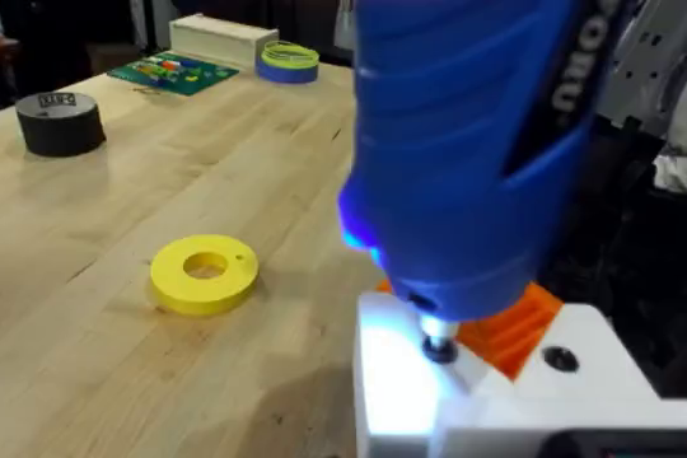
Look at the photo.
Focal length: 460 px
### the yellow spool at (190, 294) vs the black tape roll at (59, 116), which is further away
Between the yellow spool at (190, 294) and the black tape roll at (59, 116), the more distant from the lens is the black tape roll.

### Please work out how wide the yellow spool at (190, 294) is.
In reality, the yellow spool at (190, 294) is 3.4 in wide.

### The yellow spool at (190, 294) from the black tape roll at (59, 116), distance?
The real-world distance between the yellow spool at (190, 294) and the black tape roll at (59, 116) is approximately 12.6 in.

